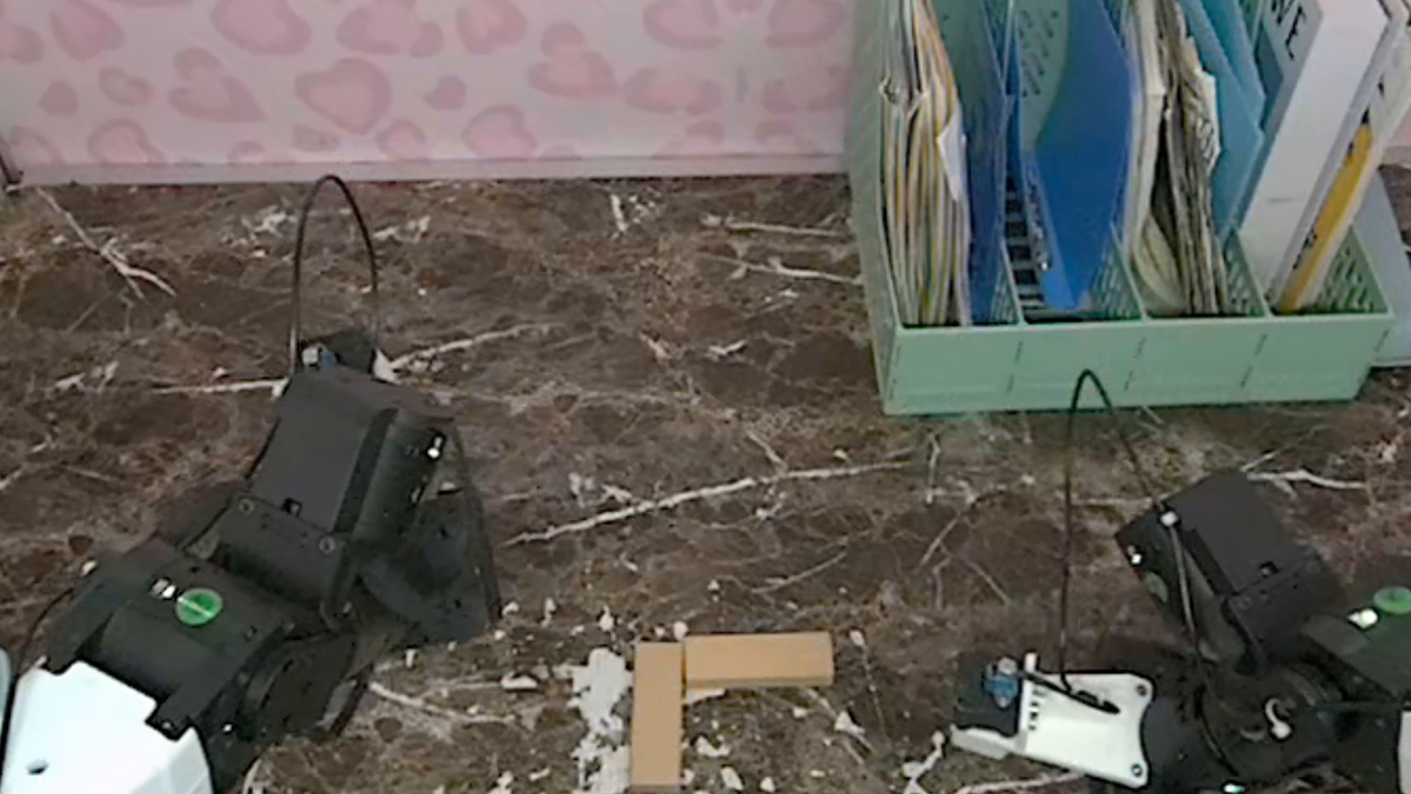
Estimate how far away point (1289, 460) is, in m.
1.06
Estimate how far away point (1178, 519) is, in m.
0.68
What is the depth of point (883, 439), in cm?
107.6
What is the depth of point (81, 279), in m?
1.17
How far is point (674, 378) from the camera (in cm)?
111.2
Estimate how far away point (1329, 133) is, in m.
1.01
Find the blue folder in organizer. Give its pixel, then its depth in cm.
(1087, 239), 115.2 cm
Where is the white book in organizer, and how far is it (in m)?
(1304, 203), 1.060 m
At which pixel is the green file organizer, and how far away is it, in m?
(1117, 131), 1.002 m
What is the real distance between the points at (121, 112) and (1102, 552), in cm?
80.2
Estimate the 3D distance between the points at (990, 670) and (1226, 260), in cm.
44.7
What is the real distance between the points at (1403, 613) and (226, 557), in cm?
44.9
